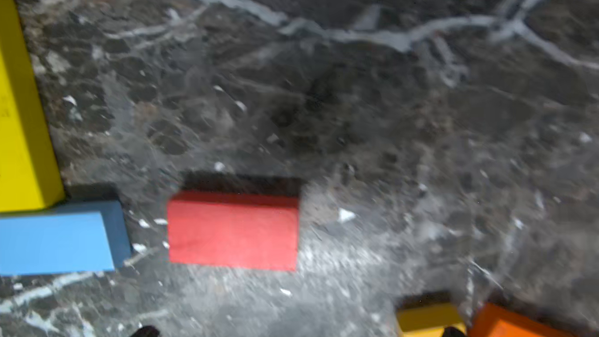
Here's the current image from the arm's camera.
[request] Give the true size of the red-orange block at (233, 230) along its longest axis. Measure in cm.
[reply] ~6.0 centimeters.
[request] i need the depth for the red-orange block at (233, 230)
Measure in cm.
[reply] ~13.5 centimeters.
